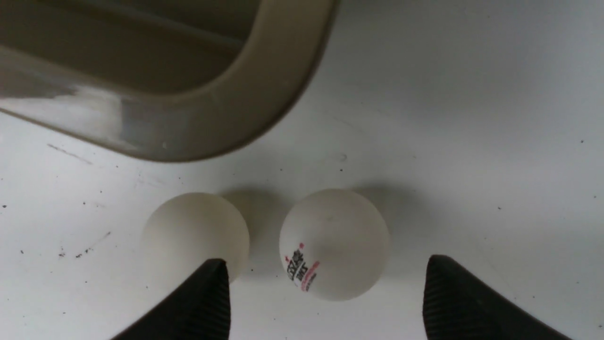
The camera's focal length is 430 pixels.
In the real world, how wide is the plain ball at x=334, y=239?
Approx. 3.8 cm.
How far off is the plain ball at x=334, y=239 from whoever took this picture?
Approx. 13.9 cm.
